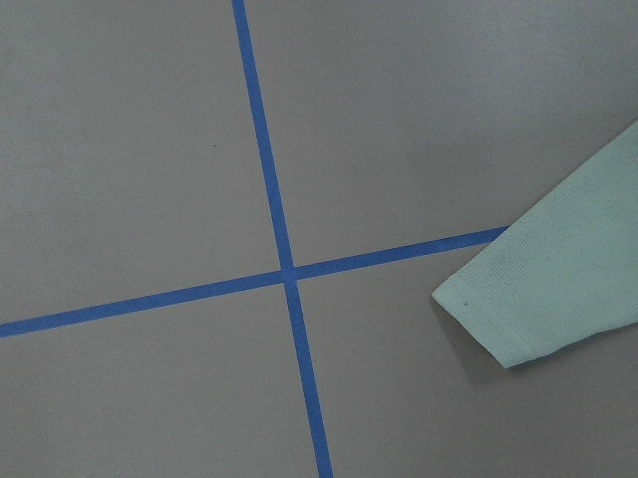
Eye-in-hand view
What's the camera's distance to point x=359, y=194? Answer: 362 millimeters
Roughly how far is point x=359, y=194 from point x=119, y=453 in the actual scene? Answer: 259 millimeters
Tell me which of point x=597, y=22 and point x=135, y=409 sits nearer to the lens. Answer: point x=135, y=409
Calculate the distance from point x=556, y=423 to point x=377, y=267. Answer: 173 millimeters
distance from camera to point x=377, y=267? Answer: 353 millimeters
Range to point x=119, y=453? Answer: 330 millimeters
What is the Euclidean distance between point x=267, y=43 and point x=597, y=22? Answer: 278 millimeters
